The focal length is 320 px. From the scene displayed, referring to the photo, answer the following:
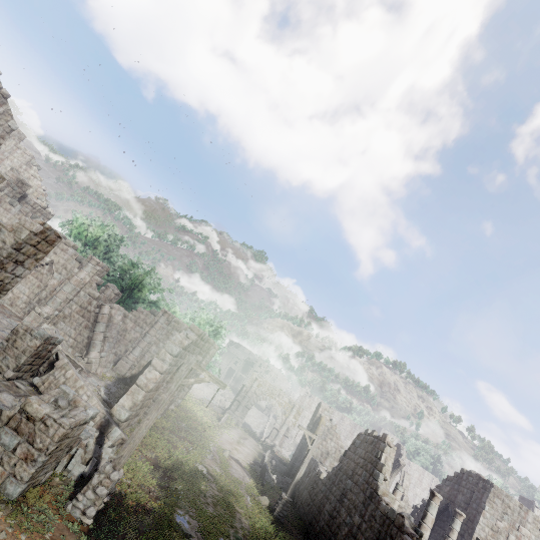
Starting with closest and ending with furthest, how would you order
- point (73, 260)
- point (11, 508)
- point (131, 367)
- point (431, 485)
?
point (11, 508), point (73, 260), point (131, 367), point (431, 485)

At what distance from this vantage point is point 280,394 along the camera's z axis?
133 feet

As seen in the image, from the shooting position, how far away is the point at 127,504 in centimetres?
1073

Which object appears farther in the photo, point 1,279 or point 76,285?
point 76,285

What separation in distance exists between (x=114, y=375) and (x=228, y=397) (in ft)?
160

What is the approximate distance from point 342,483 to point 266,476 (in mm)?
6146

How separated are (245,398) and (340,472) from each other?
72.2 feet

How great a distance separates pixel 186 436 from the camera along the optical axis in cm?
2138

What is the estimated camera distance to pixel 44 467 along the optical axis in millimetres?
8438

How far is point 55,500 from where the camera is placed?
8828mm

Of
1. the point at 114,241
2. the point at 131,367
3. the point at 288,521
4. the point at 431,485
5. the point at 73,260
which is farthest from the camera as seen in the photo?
the point at 431,485

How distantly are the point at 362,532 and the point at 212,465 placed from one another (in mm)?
8877

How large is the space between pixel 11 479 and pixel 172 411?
60.7 ft

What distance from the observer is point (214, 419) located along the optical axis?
32907mm

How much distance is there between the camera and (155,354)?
2750cm

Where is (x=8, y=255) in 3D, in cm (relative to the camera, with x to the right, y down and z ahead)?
(-767, -43, 955)

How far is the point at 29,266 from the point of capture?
1051cm

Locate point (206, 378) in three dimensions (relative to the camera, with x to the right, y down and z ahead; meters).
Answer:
(-1.96, 3.37, 10.22)

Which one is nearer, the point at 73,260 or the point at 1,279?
the point at 1,279

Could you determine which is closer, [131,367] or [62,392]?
[62,392]

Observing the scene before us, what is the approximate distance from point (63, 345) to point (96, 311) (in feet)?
11.4

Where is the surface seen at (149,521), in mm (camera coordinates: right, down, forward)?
(-3828, 8019, 10679)

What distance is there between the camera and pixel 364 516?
1490cm
